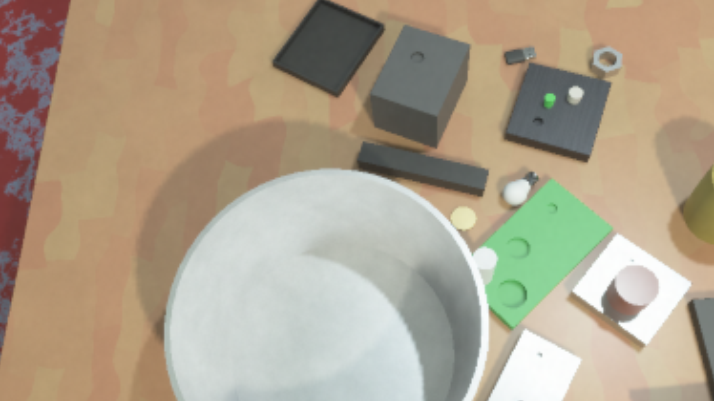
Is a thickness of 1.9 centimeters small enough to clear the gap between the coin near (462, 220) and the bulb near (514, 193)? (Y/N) Y
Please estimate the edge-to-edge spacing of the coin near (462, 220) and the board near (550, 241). 2.0 centimeters
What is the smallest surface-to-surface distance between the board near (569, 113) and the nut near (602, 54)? 1.1 centimeters
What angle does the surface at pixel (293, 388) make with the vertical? 90 degrees
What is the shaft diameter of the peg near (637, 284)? 3.4 centimeters
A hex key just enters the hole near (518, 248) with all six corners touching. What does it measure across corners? 2.0 centimeters
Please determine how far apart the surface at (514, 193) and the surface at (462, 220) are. 5.2 centimeters
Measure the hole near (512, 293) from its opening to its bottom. 0.7 centimeters
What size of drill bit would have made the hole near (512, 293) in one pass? 2.5 centimeters
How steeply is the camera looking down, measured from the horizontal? 67 degrees
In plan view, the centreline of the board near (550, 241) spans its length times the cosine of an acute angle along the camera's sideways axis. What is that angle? 43 degrees
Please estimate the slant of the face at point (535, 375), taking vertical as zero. 90 degrees
